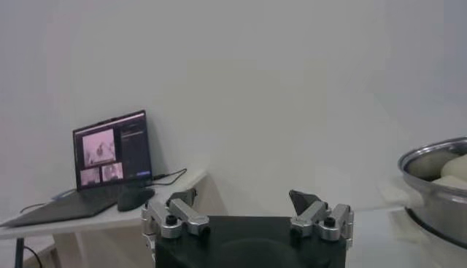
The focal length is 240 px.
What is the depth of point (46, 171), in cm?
107.9
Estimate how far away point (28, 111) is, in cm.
106.7
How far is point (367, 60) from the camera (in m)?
0.654
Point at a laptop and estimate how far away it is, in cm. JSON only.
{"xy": [112, 159], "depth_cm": 89.7}
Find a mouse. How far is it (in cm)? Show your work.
Pixel: (133, 197)
Opposite edges: (117, 202), (154, 195)
Span in pixels = √((154 − 117)² + (202 − 195)²) = 38 px
True span ≈ 9.1 cm
Depth = focal length × true span ÷ span in pixels = 240 × 9.1 ÷ 38 = 57.5 cm
